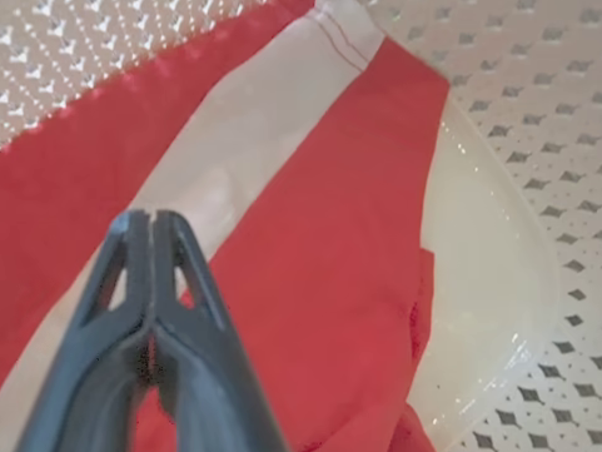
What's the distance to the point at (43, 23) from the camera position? Looks like 13.6 cm.
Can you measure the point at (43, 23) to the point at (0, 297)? 10.9 cm or so.
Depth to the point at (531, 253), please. Approximately 26.1 cm.
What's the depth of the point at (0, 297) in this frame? Somewhere near 20.2 cm.
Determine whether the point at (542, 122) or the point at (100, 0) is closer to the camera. The point at (100, 0) is in front.
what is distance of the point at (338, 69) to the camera It's 23.9 cm away.
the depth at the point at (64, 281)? 21.6 cm.
